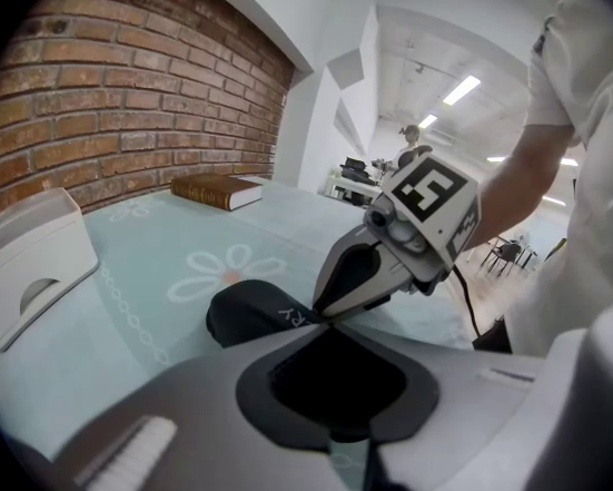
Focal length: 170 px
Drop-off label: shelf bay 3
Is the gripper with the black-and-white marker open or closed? Closed or nearly closed
Which of the case @ column 249, row 312 or the brown book @ column 216, row 192 is the shorter distance from the camera? The case
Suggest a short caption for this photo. Grippers handling a black item on a tabletop
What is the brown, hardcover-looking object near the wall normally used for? It is normally used for reading.
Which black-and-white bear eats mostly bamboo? The giant panda
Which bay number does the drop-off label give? The label gives bay 3.
